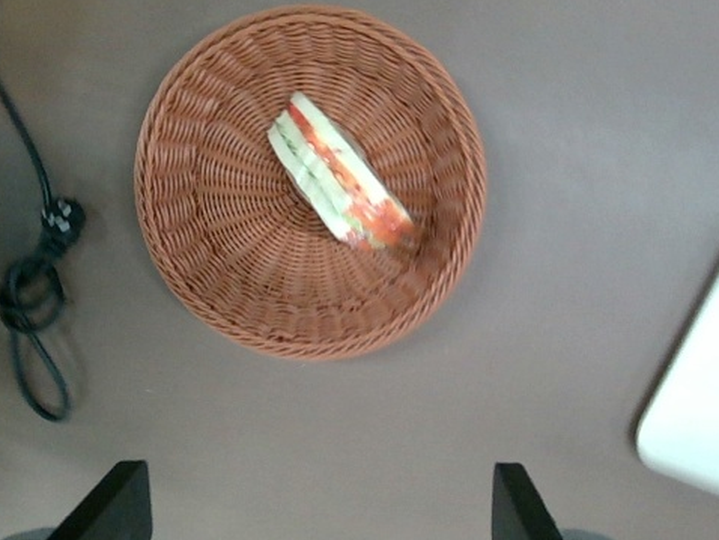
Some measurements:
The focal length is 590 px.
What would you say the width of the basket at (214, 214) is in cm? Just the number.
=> 29.4
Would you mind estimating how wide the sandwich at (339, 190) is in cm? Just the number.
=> 5.1
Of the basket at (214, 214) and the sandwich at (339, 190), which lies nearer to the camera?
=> sandwich
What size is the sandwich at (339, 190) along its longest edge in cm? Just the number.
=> 14.4
